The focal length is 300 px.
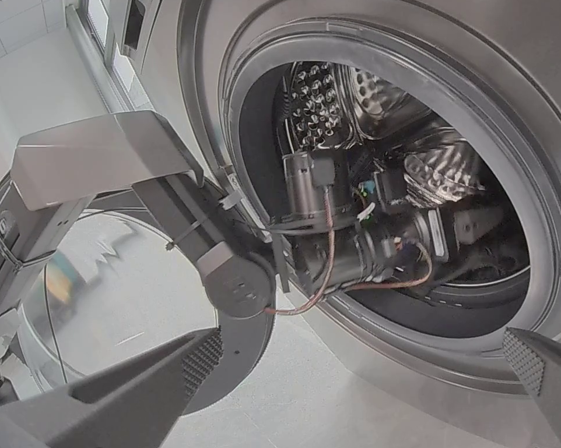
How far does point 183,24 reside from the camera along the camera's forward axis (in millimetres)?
227

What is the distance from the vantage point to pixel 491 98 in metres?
0.094

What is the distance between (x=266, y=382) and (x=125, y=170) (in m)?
0.722

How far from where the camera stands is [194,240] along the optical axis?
24.7 cm

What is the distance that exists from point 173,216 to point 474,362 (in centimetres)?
30.2

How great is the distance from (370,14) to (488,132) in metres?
0.077

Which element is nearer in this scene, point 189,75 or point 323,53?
point 323,53

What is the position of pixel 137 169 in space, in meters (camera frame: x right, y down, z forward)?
(-0.110, -0.039, 0.225)

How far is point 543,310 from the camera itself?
0.137 meters

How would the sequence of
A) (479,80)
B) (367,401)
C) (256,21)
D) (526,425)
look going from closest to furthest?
(479,80), (256,21), (526,425), (367,401)

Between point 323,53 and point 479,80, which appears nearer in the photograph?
point 479,80

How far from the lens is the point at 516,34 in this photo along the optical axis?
0.234ft

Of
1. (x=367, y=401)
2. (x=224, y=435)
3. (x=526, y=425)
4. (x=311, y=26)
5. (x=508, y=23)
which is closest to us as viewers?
(x=508, y=23)

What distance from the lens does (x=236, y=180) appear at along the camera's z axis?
374 millimetres

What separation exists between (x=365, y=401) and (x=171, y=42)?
68.6 cm

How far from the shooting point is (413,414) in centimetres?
49.2

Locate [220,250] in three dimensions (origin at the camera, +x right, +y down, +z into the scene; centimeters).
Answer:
(-4.8, 2.1, 24.4)

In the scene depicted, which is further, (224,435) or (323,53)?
(224,435)

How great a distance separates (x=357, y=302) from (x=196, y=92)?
0.969 feet

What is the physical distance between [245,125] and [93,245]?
9.63 inches

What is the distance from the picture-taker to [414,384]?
39.4cm

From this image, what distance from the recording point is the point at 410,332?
0.976 feet

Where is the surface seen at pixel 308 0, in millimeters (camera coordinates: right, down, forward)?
(9, -116, 132)
